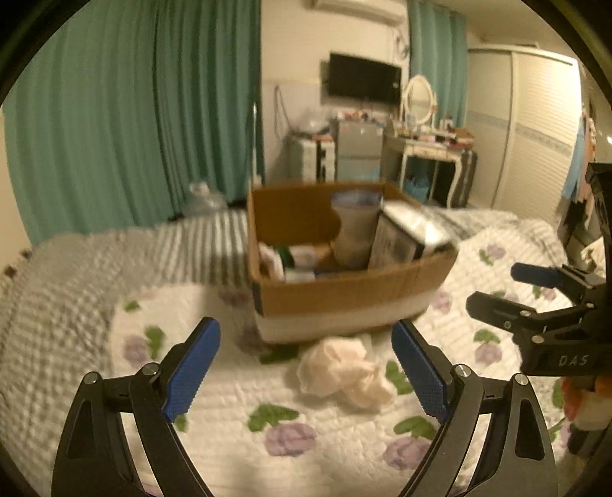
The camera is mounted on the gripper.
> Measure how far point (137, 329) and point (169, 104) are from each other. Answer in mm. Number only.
1910
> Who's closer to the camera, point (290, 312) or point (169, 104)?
point (290, 312)
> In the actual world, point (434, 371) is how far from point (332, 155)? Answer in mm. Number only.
1654
